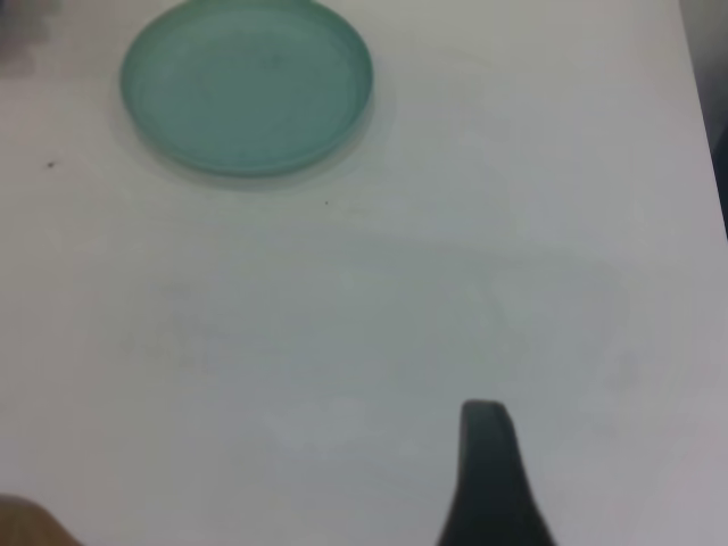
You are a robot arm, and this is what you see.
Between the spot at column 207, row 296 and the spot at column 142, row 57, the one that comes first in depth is the spot at column 207, row 296.
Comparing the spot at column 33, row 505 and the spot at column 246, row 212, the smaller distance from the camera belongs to the spot at column 33, row 505.
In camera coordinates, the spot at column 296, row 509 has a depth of 16.3 inches.
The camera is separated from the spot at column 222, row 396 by 17.6 inches.
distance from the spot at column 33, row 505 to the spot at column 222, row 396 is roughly 4.9 inches
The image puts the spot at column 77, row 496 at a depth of 16.3 inches.
